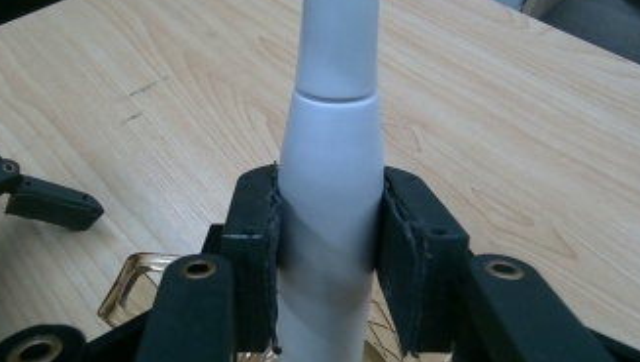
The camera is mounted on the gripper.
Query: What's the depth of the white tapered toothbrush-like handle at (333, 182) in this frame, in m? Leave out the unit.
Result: 0.086
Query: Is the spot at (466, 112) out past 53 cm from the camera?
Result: Nope.
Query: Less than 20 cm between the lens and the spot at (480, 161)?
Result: Nope.
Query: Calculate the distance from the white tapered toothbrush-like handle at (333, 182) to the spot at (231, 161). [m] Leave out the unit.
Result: 0.178
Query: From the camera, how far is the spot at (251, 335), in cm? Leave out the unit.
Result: 7.8
